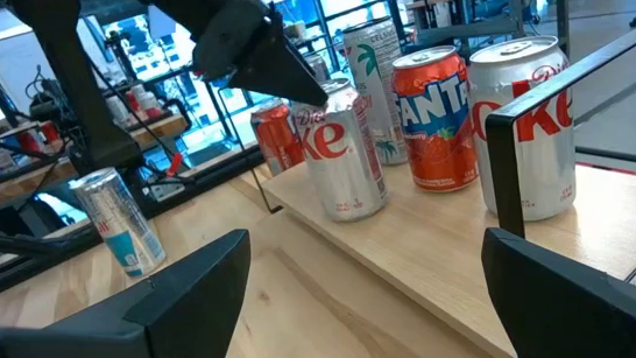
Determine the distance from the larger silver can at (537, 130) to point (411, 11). 298.1 centimeters.
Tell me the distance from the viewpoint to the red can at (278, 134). 58.2 centimeters.
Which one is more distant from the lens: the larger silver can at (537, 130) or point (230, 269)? The larger silver can at (537, 130).
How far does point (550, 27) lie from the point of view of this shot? 307.9 centimeters.
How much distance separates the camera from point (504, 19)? 272.5 centimeters.
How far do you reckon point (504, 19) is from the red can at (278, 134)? 279.9 centimeters.
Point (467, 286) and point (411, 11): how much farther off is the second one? 263.9 centimeters.
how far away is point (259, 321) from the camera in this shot 34.9 centimeters.
